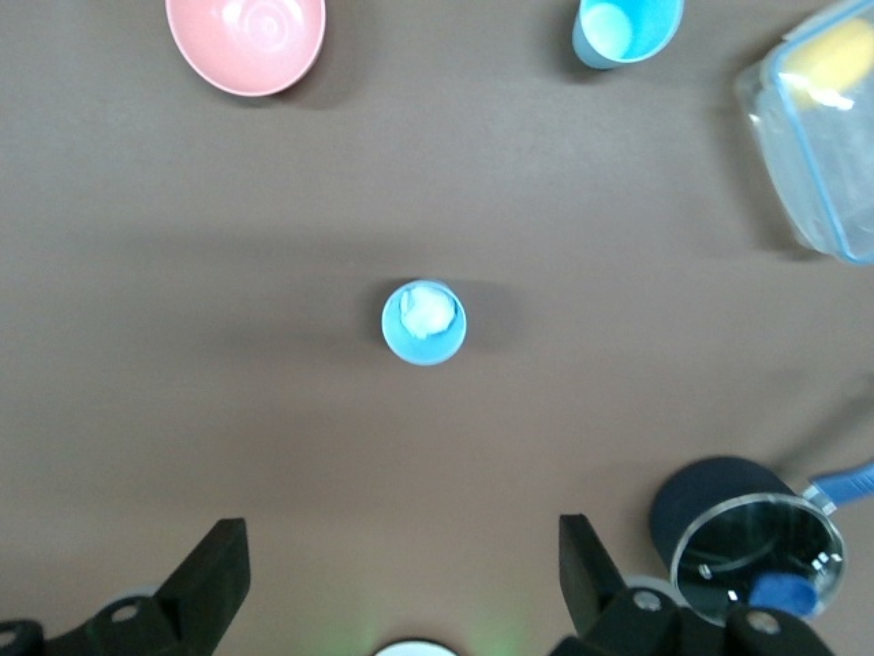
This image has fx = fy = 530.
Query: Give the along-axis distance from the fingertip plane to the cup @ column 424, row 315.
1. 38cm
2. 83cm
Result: 1. 38cm
